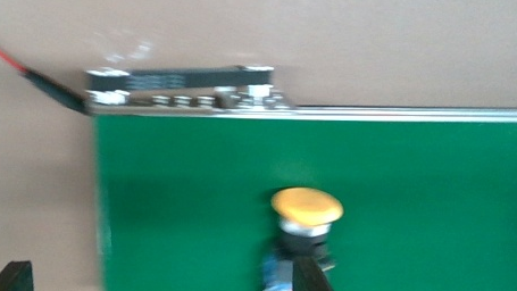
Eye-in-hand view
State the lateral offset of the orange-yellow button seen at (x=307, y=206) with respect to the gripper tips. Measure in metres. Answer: For the fingers to line up with the orange-yellow button seen at (x=307, y=206), the hand should shift 0.083 m to the right.
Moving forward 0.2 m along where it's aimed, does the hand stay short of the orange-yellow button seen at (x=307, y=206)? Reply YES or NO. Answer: NO
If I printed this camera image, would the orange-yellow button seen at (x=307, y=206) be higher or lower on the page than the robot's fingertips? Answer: The orange-yellow button seen at (x=307, y=206) is higher in the camera image.
